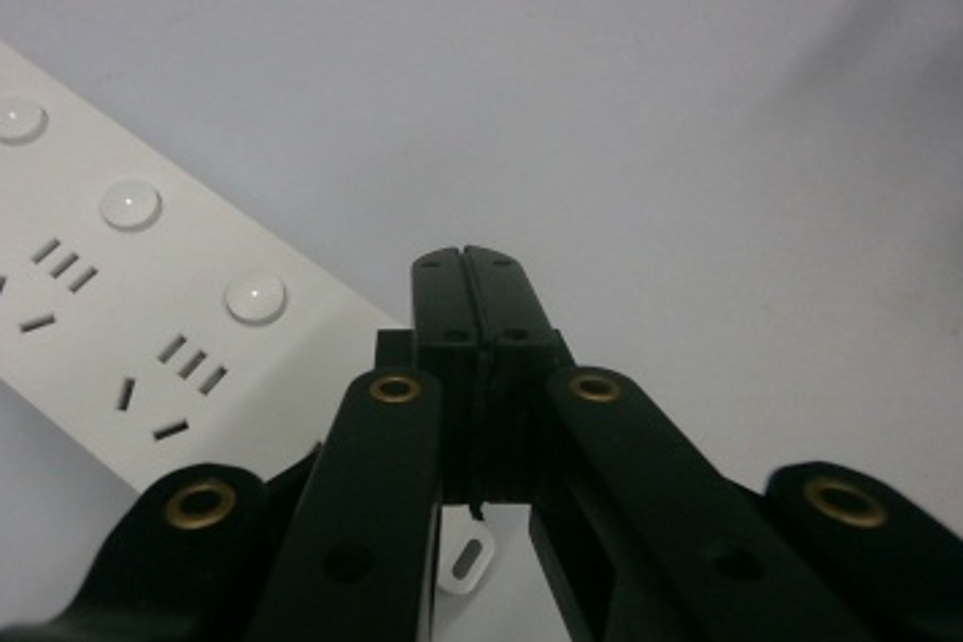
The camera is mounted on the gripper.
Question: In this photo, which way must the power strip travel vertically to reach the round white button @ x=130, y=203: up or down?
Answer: up

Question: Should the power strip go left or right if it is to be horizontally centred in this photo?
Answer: right

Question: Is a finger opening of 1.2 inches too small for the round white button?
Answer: No

